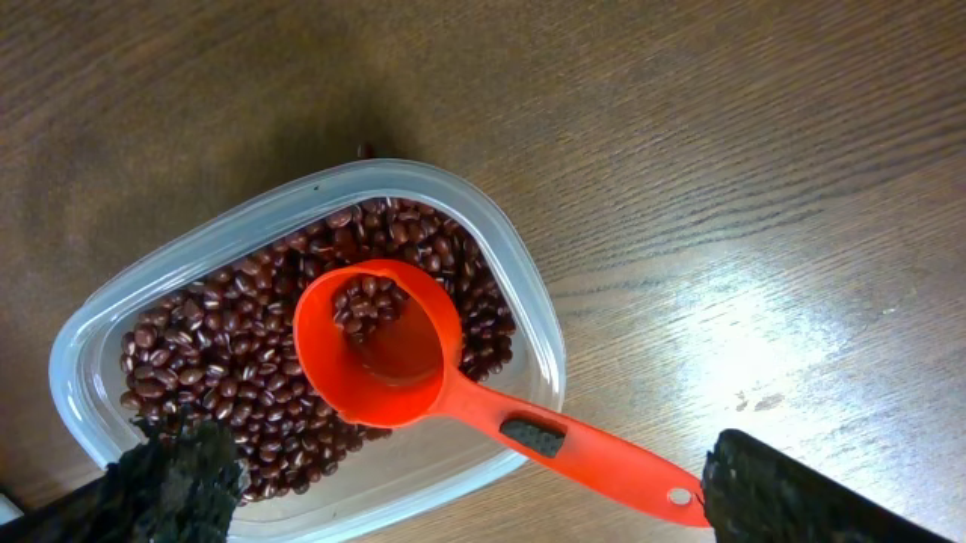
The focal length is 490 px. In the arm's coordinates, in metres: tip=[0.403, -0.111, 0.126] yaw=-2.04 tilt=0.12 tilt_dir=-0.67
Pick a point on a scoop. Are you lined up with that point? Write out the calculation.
Scoop: at (390, 382)
Where the gripper would land: (474, 287)
Offset right in the image ~ -0.032 m
Offset up in the image ~ -0.036 m
Image right, in the arm's axes = (cos(yaw), sin(yaw)) = (cos(-2.04), sin(-2.04)) = (-0.452, -0.892)
Image up, in the arm's axes = (-sin(yaw), cos(yaw)) = (0.892, -0.452)
Move = offset right * image right + offset up * image up = -0.032 * (-0.452, -0.892) + (-0.036) * (0.892, -0.452) = (-0.018, 0.045) m
Goal = tip + move = (0.403, -0.111) + (-0.018, 0.045) = (0.385, -0.066) m
Length of the move = sqrt((-0.018)**2 + 0.045**2) = 0.048 m
Lined up (within 0.02 m)? 0.048 >= 0.02, so no
